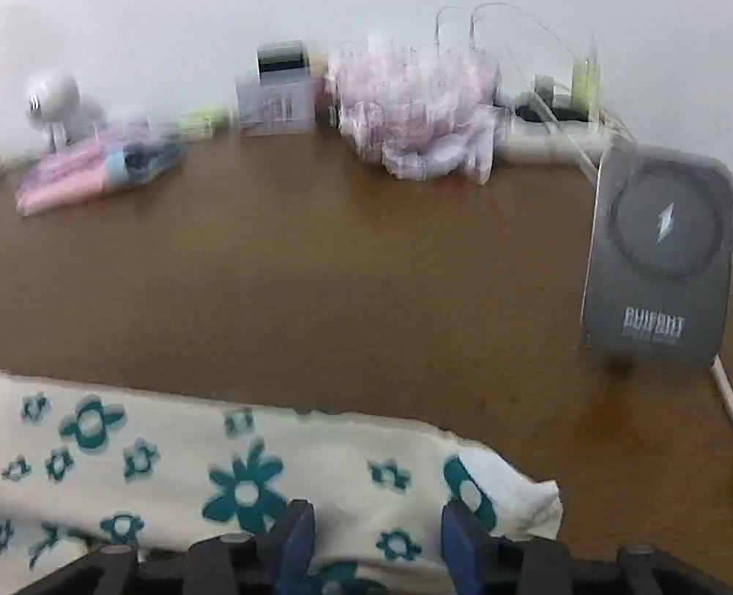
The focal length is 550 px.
Determine the distance from the surface at column 388, row 226 to the surface at column 181, row 269. -> approx. 14.3 cm
Work out how far the surface at column 605, row 489 is from the camera's viewpoint. -> approx. 17.8 cm
From the camera, how far is the surface at column 141, row 345? -> approx. 27.5 cm
Compute the depth of the surface at column 45, row 513 in camera coordinates. -> approx. 14.1 cm
I need to know: is the surface at column 388, row 226 over 24 cm from the camera? Yes or no? -> yes
What's the straight distance from the surface at column 605, row 489 over to the surface at column 58, row 342? -> approx. 29.3 cm
depth of the surface at column 181, row 269 -> approx. 34.5 cm
How far would I have to move to get from the surface at column 118, row 317 to the surface at column 45, row 513 in a straight line? -> approx. 17.7 cm
